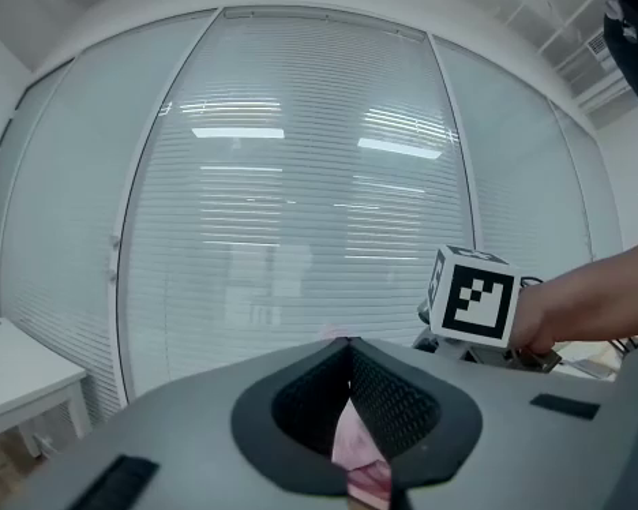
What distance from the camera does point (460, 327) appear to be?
136mm

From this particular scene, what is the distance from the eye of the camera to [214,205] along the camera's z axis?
536 mm

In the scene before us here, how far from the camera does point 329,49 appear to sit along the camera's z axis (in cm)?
60.5

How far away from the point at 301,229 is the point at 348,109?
1.426ft

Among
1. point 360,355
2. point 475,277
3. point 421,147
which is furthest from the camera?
point 421,147

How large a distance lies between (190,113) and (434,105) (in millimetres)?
891

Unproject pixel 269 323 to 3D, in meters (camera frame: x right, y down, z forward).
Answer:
(-0.129, 0.176, 0.520)

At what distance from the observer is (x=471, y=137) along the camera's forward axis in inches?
23.27

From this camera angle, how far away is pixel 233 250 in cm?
53.0

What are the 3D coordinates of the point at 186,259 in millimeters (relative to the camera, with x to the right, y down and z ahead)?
(-359, 17, 521)

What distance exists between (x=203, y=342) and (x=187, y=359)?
7.5 centimetres

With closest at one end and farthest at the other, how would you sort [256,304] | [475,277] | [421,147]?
[475,277], [256,304], [421,147]

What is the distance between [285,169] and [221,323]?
448mm

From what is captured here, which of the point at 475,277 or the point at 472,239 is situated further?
the point at 472,239

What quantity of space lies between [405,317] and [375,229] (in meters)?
0.260

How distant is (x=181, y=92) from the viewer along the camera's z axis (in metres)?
0.557

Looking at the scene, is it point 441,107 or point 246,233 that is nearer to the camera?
point 246,233

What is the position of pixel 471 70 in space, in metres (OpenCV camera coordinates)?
(0.760, -0.959, 0.643)

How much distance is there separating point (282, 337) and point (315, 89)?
2.564 ft

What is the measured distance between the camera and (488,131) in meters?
0.603

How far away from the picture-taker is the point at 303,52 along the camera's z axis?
59.7 cm

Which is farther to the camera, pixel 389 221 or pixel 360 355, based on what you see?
pixel 389 221

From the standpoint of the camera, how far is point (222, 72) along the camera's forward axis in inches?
22.57
